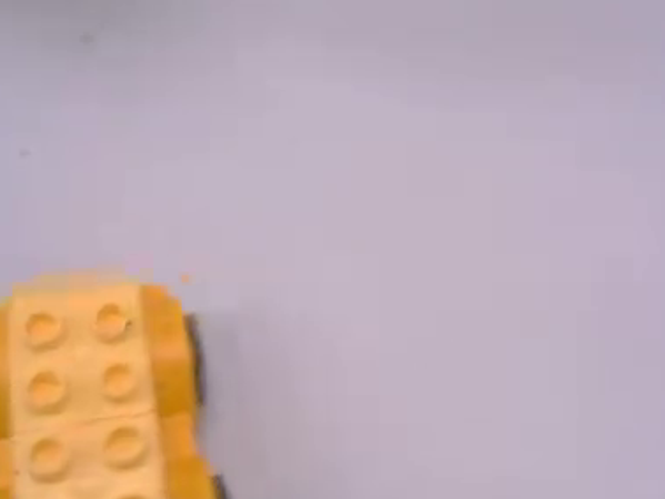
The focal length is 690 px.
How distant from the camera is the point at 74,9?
0.956 feet

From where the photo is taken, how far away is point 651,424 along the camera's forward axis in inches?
9.05

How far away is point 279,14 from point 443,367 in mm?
180

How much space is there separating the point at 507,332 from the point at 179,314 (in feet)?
0.381

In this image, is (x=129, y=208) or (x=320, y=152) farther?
(x=320, y=152)

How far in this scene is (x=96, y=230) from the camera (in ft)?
0.756

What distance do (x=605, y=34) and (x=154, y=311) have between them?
28.9 cm

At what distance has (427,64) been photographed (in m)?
0.317

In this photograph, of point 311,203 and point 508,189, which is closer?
point 311,203

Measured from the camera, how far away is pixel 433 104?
0.987 feet

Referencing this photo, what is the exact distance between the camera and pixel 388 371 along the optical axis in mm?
222

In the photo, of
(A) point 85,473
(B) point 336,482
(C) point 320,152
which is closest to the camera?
(A) point 85,473

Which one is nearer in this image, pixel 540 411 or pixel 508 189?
pixel 540 411

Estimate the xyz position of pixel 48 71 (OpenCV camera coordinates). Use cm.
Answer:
(-10.9, -6.8, 26.8)

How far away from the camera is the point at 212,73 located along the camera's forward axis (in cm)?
28.5

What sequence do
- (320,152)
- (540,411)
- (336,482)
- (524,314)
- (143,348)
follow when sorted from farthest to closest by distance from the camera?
(320,152) → (524,314) → (540,411) → (336,482) → (143,348)

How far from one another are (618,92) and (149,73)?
0.217 m

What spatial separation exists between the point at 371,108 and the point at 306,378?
128 millimetres

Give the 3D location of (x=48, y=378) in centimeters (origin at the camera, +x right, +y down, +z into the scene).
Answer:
(-6.5, 3.0, 15.7)

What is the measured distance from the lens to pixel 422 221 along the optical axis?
0.261m

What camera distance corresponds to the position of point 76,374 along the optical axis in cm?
15.9

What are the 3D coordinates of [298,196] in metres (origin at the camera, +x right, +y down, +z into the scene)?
(-0.012, -0.019, 0.256)

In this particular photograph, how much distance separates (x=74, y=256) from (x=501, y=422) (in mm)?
147
